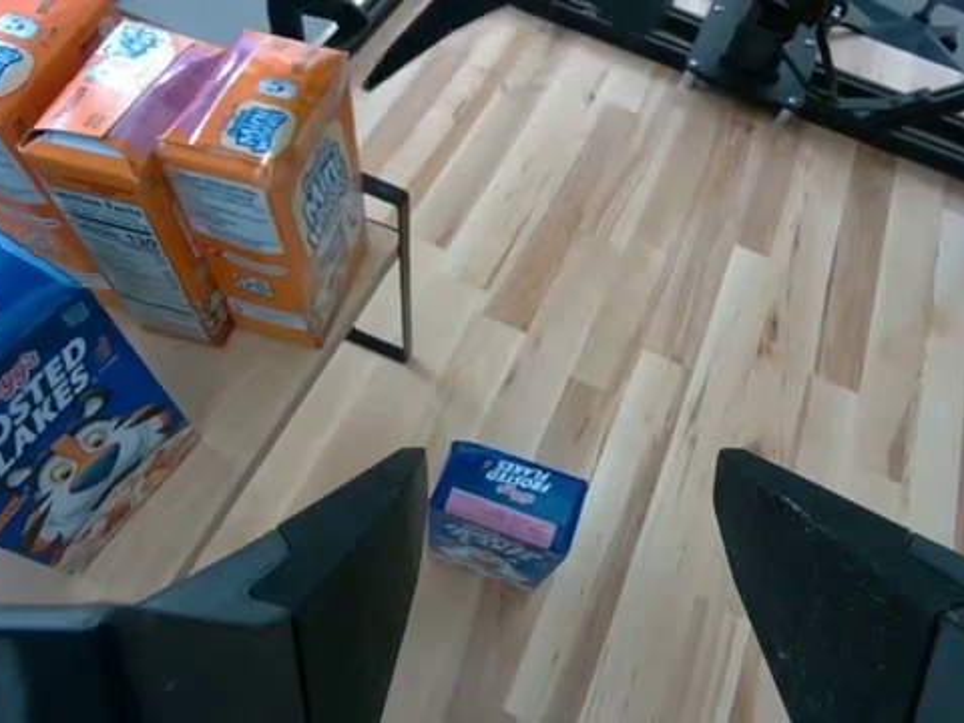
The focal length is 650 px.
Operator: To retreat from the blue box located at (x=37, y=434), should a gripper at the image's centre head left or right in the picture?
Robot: right
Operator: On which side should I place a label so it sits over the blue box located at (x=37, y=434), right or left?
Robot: left
